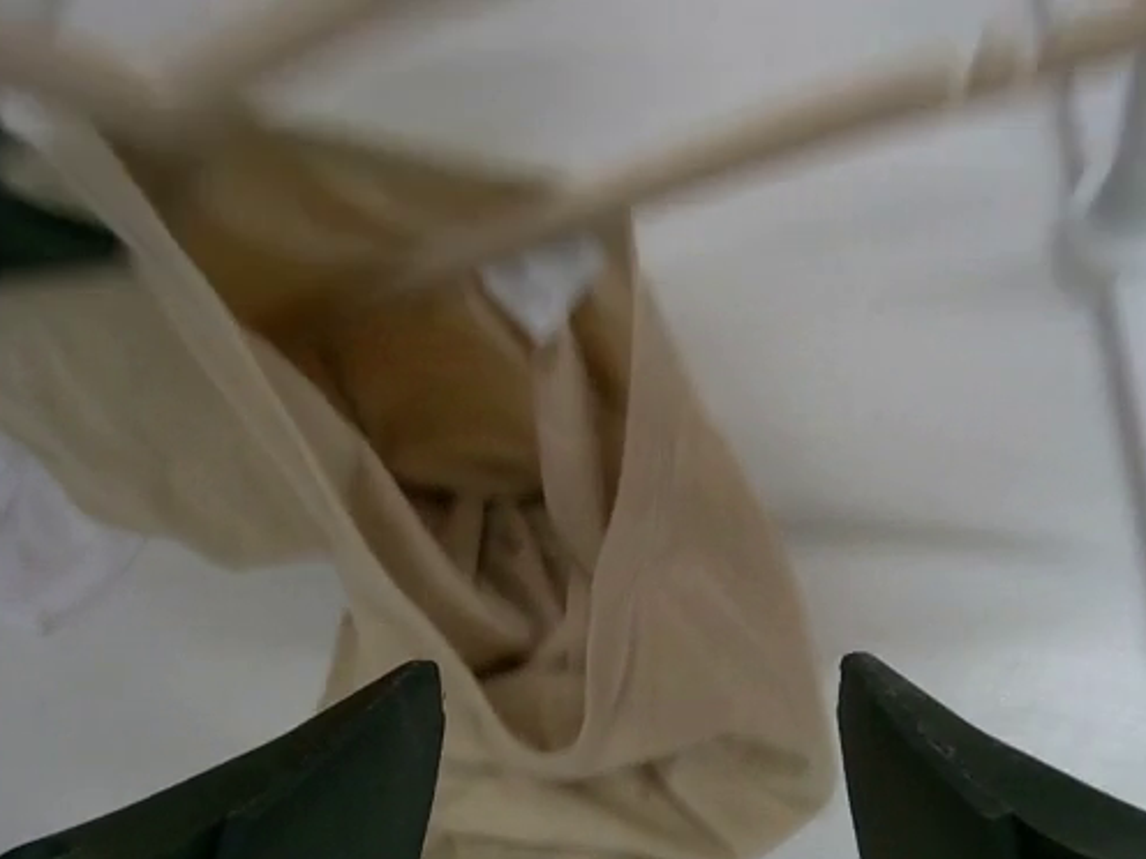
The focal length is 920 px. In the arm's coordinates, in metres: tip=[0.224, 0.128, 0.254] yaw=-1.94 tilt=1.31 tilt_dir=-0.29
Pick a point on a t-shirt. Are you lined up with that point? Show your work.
T-shirt: at (599, 668)
Going straight down, the gripper lands at: (830, 843)
Error right in the picture ≈ -0.061 m
Error up in the picture ≈ 0.048 m
Picture right, in the arm's axes = (cos(yaw), sin(yaw)) = (cos(-1.94), sin(-1.94)) = (-0.361, -0.933)
Picture up, in the arm's axes = (-sin(yaw), cos(yaw)) = (0.933, -0.361)
Move = error right × picture right + error up × picture up = -0.061 × (-0.361, -0.933) + 0.048 × (0.933, -0.361) = (0.067, 0.040) m
New position = tip + move = (0.224, 0.128) + (0.067, 0.040) = (0.291, 0.168) m
Length of the move = √(0.067² + 0.040²) = 0.078 m
Lined up (within 0.02 m)? 0.078 ≥ 0.02, so no
